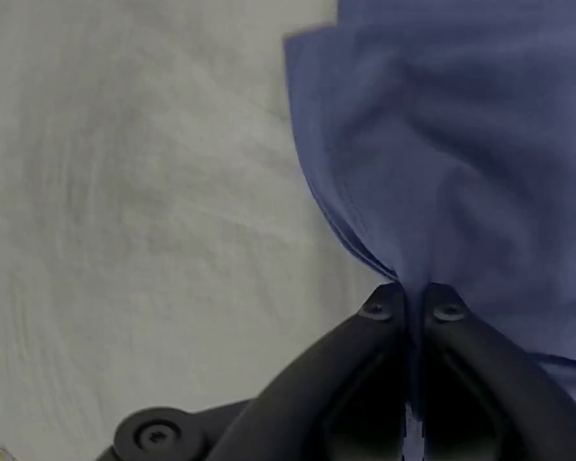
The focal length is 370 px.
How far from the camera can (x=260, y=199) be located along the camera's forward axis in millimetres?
163

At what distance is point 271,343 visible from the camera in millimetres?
156

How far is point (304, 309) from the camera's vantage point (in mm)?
151

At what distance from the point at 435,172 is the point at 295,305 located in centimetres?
7.7

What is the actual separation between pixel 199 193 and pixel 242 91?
0.05m

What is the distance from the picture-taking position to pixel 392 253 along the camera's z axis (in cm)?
12.5

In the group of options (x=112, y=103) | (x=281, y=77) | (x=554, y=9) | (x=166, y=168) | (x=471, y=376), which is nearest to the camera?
(x=471, y=376)

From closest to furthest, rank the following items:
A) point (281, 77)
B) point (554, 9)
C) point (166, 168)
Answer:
point (554, 9), point (281, 77), point (166, 168)

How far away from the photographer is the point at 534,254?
109 millimetres

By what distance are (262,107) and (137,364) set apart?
0.15 metres

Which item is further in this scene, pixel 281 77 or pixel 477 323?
pixel 281 77

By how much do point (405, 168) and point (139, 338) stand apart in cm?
15.9

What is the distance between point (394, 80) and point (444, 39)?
1.14 inches

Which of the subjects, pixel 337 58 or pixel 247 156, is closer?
pixel 337 58

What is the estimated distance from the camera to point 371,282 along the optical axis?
14.0 centimetres

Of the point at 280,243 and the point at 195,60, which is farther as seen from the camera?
the point at 195,60

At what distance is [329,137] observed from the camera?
141 millimetres

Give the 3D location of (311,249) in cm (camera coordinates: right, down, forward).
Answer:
(0.9, 0.8, 15.1)

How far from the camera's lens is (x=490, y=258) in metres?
0.12

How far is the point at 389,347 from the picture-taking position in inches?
3.38

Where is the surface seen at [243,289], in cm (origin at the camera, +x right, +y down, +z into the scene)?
(-2.0, 2.6, 16.3)

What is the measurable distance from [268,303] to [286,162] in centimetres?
6.1

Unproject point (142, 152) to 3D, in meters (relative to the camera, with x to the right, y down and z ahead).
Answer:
(-0.083, -0.038, 0.197)
